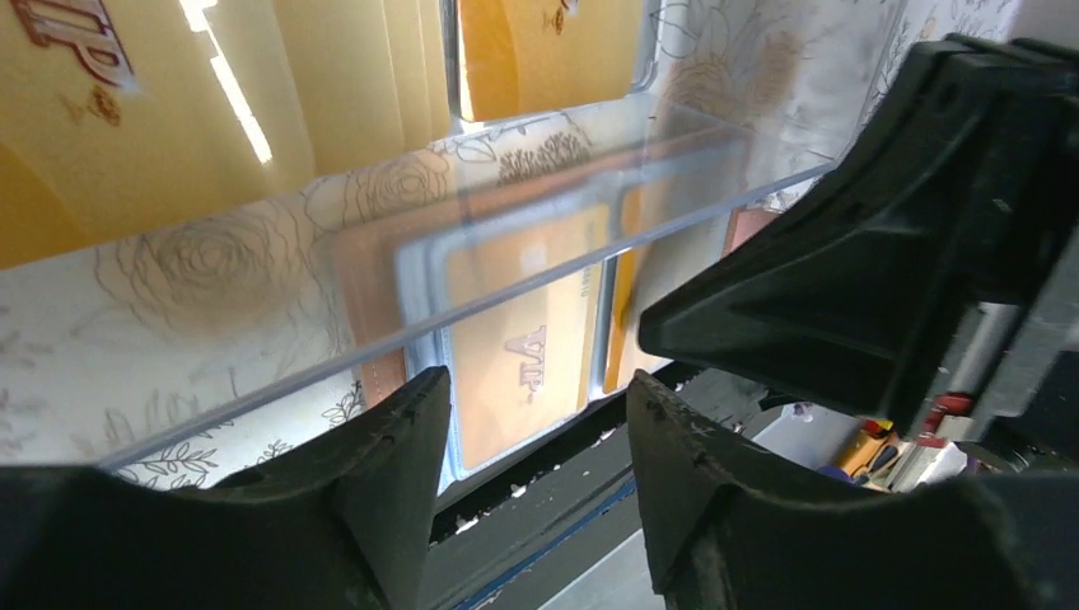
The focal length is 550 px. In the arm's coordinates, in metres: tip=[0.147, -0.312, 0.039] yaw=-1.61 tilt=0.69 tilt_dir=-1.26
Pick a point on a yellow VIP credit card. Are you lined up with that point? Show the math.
Yellow VIP credit card: pixel (523, 343)
Spot straight below the gripper: (484, 333)
Offset right in the image ≈ 0.013 m
Offset up in the image ≈ -0.010 m
Image right, in the arm's axes = (cos(yaw), sin(yaw)) = (cos(-1.61), sin(-1.61)) = (-0.039, -0.999)
Image up, in the arm's axes = (-sin(yaw), cos(yaw)) = (0.999, -0.039)
Move = offset right × image right + offset up × image up = 0.013 × (-0.039, -0.999) + (-0.010) × (0.999, -0.039) = (-0.010, -0.013) m
New position = tip + move = (0.147, -0.312) + (-0.010, -0.013) = (0.137, -0.325) m
Distance to move = √((-0.010)² + (-0.013)²) = 0.016 m
Lined up (within 0.02 m)? 0.016 < 0.02, so yes
